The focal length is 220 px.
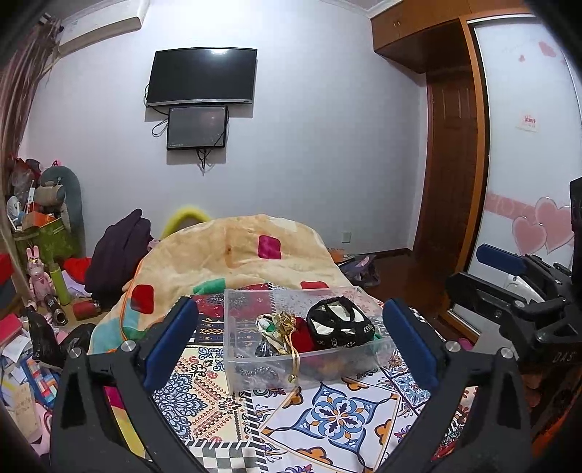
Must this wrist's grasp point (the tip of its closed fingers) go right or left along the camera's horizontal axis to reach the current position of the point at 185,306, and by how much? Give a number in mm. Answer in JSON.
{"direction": "left", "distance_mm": 51}

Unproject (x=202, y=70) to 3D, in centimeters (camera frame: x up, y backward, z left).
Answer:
(107.0, -107.8, 57.7)

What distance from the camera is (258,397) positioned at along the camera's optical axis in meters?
0.234

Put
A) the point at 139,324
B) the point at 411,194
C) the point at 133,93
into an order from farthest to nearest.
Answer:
the point at 411,194 > the point at 133,93 > the point at 139,324

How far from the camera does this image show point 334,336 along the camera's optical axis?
247 millimetres

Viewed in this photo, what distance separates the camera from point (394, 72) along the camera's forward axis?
1.568 metres

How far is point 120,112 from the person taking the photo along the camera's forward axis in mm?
1024

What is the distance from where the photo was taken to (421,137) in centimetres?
187.1

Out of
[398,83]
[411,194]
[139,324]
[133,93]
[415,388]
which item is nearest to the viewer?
[415,388]

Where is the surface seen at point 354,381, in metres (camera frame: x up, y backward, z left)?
(-0.216, -0.269, -0.093)

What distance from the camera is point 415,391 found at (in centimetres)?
23.7

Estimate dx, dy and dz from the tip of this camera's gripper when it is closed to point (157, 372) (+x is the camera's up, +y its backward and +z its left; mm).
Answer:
(-15, 71, 49)

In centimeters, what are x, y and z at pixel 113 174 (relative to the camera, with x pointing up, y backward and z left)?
(42.3, -114.6, 123.8)

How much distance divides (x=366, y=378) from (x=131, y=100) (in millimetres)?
1823

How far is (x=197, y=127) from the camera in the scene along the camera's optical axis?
1.208 m

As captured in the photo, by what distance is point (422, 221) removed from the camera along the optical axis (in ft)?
6.645

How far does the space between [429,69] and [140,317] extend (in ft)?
9.165

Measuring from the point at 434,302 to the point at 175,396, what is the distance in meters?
1.745

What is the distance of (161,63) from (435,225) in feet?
8.690

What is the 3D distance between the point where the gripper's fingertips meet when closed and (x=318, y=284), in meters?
0.567

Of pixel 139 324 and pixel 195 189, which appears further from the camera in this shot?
pixel 195 189

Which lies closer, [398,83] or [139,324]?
[139,324]

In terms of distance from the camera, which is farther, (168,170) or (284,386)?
(168,170)

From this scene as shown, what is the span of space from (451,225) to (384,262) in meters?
0.770

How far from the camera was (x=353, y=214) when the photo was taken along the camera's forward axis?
189.0cm

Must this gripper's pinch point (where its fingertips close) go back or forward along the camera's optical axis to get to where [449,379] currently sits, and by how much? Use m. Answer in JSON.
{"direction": "back", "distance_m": 0.087}

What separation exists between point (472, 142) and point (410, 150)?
682 mm
